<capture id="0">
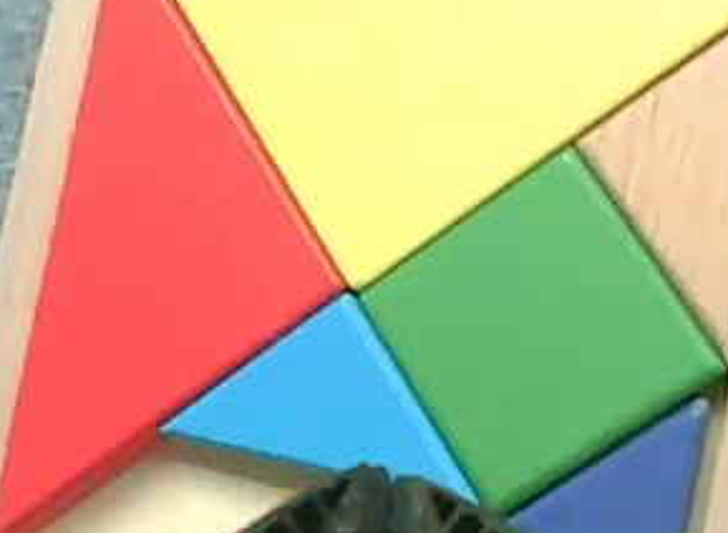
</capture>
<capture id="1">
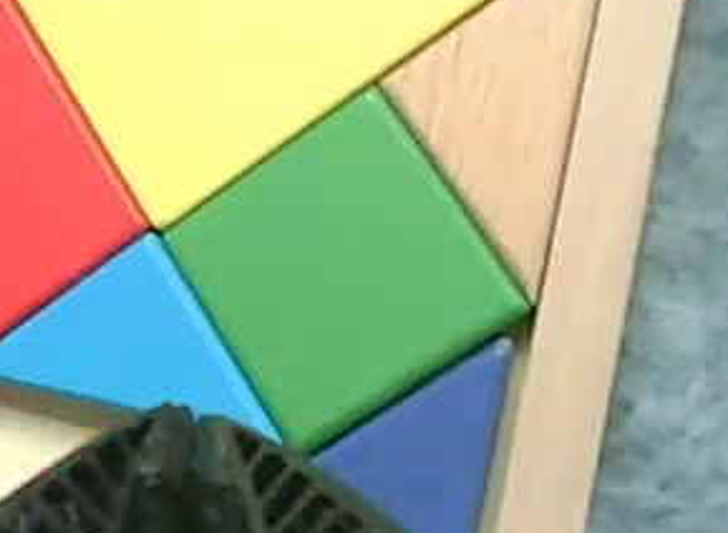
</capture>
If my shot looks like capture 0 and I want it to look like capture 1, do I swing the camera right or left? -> Right.
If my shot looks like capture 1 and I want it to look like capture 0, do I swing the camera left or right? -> Left.
